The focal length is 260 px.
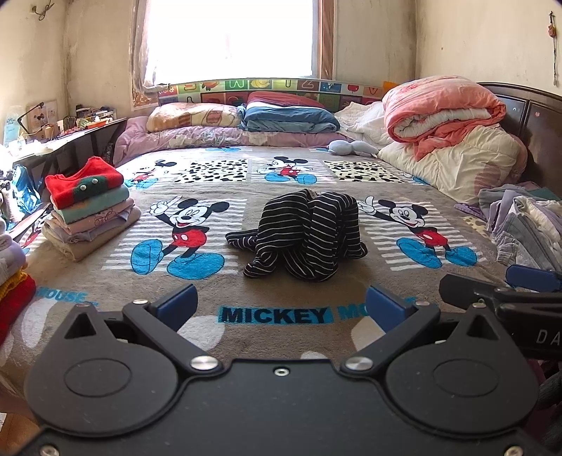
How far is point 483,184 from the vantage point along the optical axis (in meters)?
0.74

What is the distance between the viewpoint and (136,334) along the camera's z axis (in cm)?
7.6

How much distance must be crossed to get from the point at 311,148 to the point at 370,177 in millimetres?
512

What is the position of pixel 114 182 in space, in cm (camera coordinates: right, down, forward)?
(-41.0, -10.7, 53.9)

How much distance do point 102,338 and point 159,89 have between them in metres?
1.99

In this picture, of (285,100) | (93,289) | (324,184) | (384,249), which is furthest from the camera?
(285,100)

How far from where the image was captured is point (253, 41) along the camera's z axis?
1631 mm

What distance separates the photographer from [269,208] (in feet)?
1.54

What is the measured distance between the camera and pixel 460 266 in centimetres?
48.1

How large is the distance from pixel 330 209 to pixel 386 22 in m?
2.05

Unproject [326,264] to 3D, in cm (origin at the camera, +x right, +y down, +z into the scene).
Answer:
(7.4, 6.5, 43.7)

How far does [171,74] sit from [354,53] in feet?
4.58

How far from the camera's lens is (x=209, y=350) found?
0.32m

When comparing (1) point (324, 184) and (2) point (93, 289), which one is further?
(1) point (324, 184)

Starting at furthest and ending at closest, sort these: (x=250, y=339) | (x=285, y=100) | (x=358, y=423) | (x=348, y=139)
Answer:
1. (x=285, y=100)
2. (x=348, y=139)
3. (x=250, y=339)
4. (x=358, y=423)

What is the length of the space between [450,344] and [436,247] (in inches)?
23.09

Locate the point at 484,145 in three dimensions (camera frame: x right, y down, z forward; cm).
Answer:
(80.0, -32.0, 77.2)

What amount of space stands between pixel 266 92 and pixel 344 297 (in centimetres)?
164.7

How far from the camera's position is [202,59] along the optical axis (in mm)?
1619

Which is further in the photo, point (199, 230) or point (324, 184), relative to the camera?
point (324, 184)

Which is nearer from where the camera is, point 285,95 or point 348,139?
point 348,139

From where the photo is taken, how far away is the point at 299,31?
1.62 metres

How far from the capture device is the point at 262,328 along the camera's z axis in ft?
1.19
